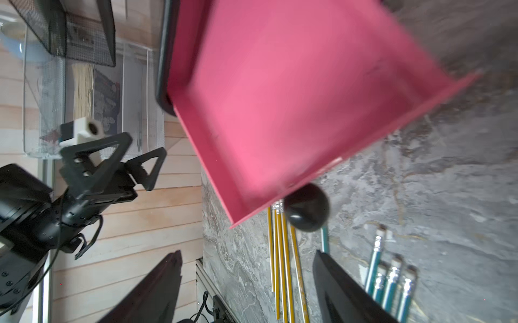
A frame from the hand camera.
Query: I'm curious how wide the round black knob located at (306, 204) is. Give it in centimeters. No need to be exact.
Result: Probably around 3 cm.
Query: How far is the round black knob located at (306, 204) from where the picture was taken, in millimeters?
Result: I'd say 112 mm.
